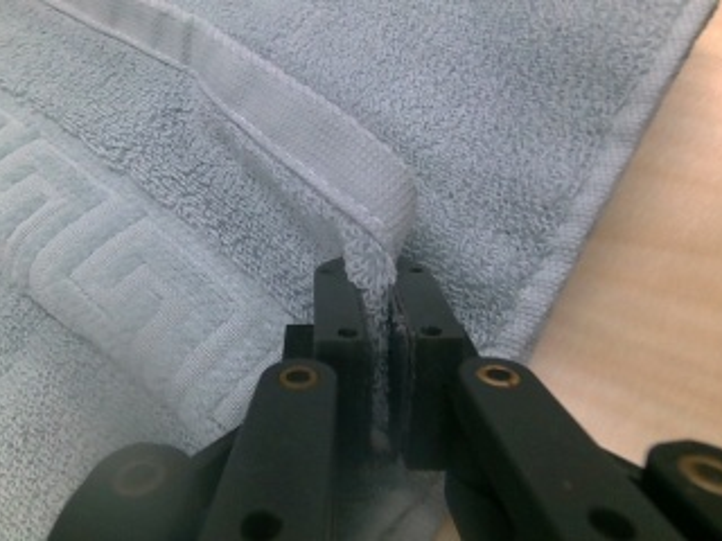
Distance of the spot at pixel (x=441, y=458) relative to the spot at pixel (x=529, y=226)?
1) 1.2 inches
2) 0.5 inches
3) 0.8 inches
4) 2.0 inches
4
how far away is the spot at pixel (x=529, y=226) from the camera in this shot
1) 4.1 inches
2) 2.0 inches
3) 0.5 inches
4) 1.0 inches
1
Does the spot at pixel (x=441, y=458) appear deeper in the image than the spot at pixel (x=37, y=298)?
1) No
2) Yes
1
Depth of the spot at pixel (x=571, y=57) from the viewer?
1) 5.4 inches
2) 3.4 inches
1
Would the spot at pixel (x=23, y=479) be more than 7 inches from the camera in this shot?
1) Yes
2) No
2
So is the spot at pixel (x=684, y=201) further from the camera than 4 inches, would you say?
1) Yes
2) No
1
